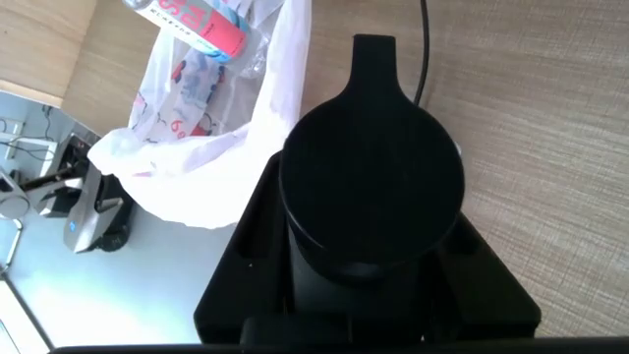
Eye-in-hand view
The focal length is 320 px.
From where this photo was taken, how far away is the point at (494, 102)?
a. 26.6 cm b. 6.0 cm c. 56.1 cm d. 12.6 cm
a
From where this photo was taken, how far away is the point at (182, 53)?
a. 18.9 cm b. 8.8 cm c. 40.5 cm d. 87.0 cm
c
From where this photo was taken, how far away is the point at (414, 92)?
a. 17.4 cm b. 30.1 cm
b
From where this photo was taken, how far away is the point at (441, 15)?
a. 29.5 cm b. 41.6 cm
a
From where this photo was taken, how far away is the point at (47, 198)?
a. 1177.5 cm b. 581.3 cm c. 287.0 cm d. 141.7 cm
d
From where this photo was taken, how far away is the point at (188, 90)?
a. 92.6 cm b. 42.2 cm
b
